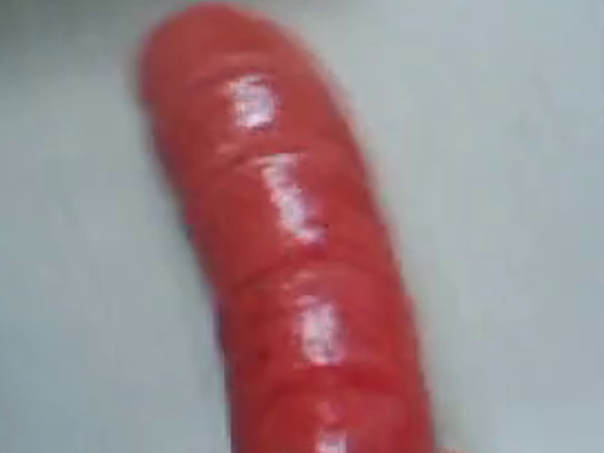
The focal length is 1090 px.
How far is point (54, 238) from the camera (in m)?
0.179
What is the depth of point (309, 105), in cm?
15.8
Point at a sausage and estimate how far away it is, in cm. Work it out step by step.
Pixel: (300, 298)
Edge pixels: (221, 346), (408, 297)
Span in pixels = sqrt((408 - 221)^2 + (346 - 297)^2) = 193 px
True span: about 2.7 cm
Distance from the camera = focal length * true span / span in pixels = 1090 * 2.7 / 193 = 15.2 cm
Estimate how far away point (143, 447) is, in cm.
18.4
